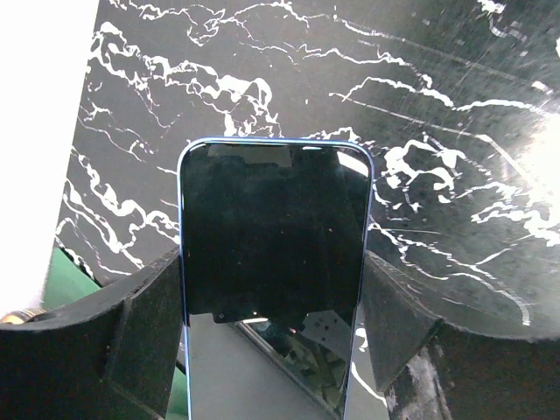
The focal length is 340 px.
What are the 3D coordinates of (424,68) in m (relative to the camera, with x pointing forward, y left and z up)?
(0.195, -0.083, 0.083)

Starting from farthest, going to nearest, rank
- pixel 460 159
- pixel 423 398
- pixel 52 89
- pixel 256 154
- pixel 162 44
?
pixel 52 89
pixel 162 44
pixel 460 159
pixel 256 154
pixel 423 398

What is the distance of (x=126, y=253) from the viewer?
0.343m

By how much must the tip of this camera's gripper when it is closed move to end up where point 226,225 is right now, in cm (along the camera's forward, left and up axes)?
(-2.4, 1.8, 1.5)

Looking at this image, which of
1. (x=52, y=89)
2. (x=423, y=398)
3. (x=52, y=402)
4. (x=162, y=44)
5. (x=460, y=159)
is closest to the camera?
(x=52, y=402)

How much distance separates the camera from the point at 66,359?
0.196ft

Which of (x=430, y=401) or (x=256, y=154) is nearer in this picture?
(x=430, y=401)

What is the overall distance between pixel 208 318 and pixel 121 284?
0.045 m

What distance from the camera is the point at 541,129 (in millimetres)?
173

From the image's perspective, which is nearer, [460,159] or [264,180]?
[264,180]

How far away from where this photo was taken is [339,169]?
4.89 inches

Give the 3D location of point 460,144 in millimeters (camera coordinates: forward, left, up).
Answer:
(191, -101, 39)

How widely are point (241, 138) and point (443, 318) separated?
8.2cm

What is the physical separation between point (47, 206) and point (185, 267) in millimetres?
340

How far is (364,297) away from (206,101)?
0.204 m

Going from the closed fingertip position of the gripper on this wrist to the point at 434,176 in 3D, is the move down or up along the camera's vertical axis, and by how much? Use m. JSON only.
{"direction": "up", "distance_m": 0.041}

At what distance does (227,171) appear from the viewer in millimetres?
120

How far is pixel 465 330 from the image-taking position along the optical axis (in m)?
0.066

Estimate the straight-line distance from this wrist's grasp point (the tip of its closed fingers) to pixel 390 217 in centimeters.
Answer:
9.8

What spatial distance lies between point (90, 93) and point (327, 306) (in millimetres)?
332

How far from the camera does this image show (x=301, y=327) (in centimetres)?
13.9

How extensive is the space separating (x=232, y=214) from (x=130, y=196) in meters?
0.243

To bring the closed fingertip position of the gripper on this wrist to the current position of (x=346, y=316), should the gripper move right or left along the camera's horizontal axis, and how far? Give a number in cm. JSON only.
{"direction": "right", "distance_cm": 2.9}

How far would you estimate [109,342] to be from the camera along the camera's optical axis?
7.5cm

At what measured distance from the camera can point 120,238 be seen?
345mm

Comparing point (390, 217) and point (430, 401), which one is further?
point (390, 217)

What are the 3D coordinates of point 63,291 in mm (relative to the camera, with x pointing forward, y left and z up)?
(404, 260, -94)
